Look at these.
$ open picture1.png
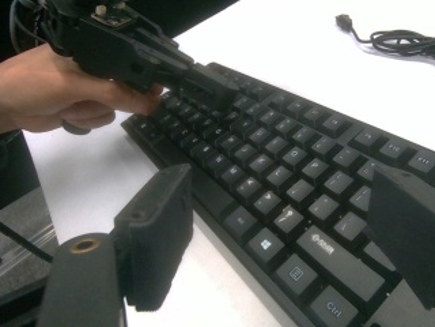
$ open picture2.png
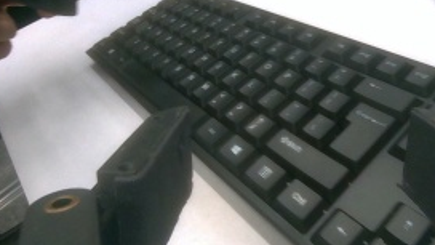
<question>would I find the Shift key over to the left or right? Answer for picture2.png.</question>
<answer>right</answer>
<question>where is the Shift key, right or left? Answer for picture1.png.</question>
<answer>right</answer>
